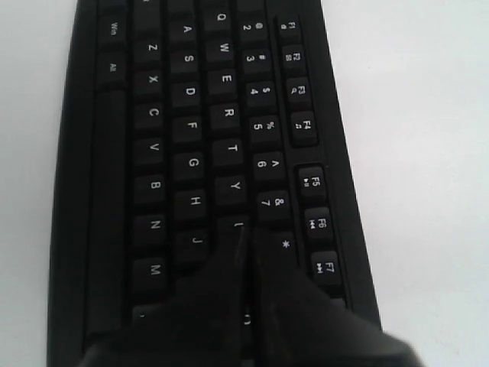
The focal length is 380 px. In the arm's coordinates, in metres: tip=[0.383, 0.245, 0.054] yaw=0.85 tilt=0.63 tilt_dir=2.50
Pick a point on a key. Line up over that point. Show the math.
Key: at (148, 227)
Going straight down, the gripper lands at: (251, 273)
Offset right in the picture ≈ -0.047 m
Offset up in the picture ≈ 0.020 m
Picture right, in the arm's axes = (cos(yaw), sin(yaw)) = (cos(0.85), sin(0.85)) = (0.660, 0.751)
Picture up, in the arm's axes = (-sin(yaw), cos(yaw)) = (-0.751, 0.660)
Move = offset right × picture right + offset up × picture up = -0.047 × (0.660, 0.751) + 0.020 × (-0.751, 0.660) = (-0.046, -0.022) m
Target = tip + move = (0.383, 0.245) + (-0.046, -0.022) = (0.337, 0.223) m
Distance to move = √((-0.046)² + (-0.022)²) = 0.051 m
Lined up before the move (within 0.02 m)? 0.051 ≥ 0.02, so no
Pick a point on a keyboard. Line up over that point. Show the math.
Keyboard: at (201, 134)
Going straight down, the gripper lands at: (251, 273)
Offset right in the picture ≈ -0.025 m
Offset up in the picture ≈ 0.065 m
Picture right, in the arm's axes = (cos(yaw), sin(yaw)) = (cos(0.85), sin(0.85)) = (0.660, 0.751)
Picture up, in the arm's axes = (-sin(yaw), cos(yaw)) = (-0.751, 0.660)
Move = offset right × picture right + offset up × picture up = -0.025 × (0.660, 0.751) + 0.065 × (-0.751, 0.660) = (-0.065, 0.024) m
Target = tip + move = (0.383, 0.245) + (-0.065, 0.024) = (0.318, 0.269) m
Distance to move = √((-0.065)² + 0.024²) = 0.069 m
Lined up before the move (within 0.02 m)? 0.069 ≥ 0.02, so no
